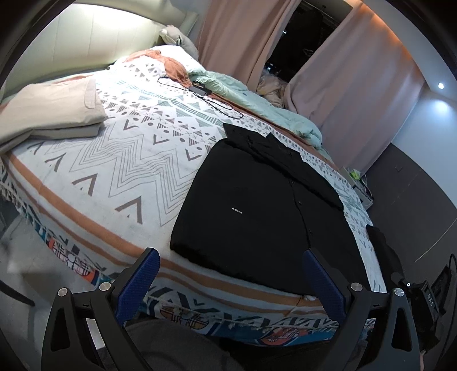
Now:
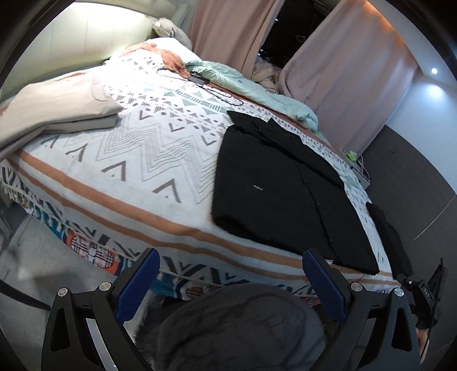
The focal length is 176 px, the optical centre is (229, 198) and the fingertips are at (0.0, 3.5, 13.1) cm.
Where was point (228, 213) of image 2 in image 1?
[184, 242]
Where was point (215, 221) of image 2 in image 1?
[172, 249]
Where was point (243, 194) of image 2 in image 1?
[215, 218]
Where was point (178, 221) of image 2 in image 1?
[136, 243]
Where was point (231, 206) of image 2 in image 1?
[195, 232]
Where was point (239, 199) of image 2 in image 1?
[207, 224]
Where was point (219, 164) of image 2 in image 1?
[194, 183]
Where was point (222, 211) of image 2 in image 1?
[180, 238]
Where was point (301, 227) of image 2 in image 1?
[282, 258]
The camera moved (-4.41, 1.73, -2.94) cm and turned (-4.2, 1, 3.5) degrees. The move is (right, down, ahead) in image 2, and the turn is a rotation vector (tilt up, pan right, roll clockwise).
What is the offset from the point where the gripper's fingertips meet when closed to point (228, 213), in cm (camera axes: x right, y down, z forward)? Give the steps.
Match in image 1: (184, 242)
Lens distortion: small
Without the rotation = (184, 242) rotated by (4.2, -1, -3.5) degrees = (184, 231)
Shift in x = 184 - 228 = -44 px
Pixels from centre = 184 - 229 = -45 px
Depth = (focal length * move right - pixels from centre * move ahead) / shift = (176 * (-4.41) - (-45) * (-2.94)) / (-44) = (-776.16 - 132.3) / (-44) = -908.46 / (-44) = 20.6 cm
Right of the camera = (x - centre x) * depth / focal length = (228 - 229) * 20.6 / 176 = -0.1 cm
Down from the camera = (y - centre y) * depth / focal length = (213 - 198) * 20.6 / 176 = 1.8 cm
Offset = (right, down, depth) - fingertips = (-0.1, 1.8, 20.6) - (0.0, 3.5, 13.1) = (-0.1, -1.7, 7.5) cm
Between the fingers? no
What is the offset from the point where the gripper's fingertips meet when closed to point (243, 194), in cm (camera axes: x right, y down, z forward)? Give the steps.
Match in image 1: (215, 218)
Lens distortion: small
Without the rotation = (215, 218) rotated by (4.2, -1, -3.5) degrees = (213, 206)
Shift in x = 213 - 243 = -30 px
Pixels from centre = 213 - 229 = -16 px
Depth = (focal length * move right - pixels from centre * move ahead) / shift = (176 * (-4.41) - (-16) * (-2.94)) / (-30) = (-776.16 - 47.04) / (-30) = -823.2 / (-30) = 27.4 cm
Right of the camera = (x - centre x) * depth / focal length = (243 - 229) * 27.4 / 176 = 2.2 cm
Down from the camera = (y - centre y) * depth / focal length = (194 - 198) * 27.4 / 176 = -0.6 cm
Offset = (right, down, depth) - fingertips = (2.2, -0.6, 27.4) - (0.0, 3.5, 13.1) = (2.2, -4.1, 14.3) cm
Between the fingers? no
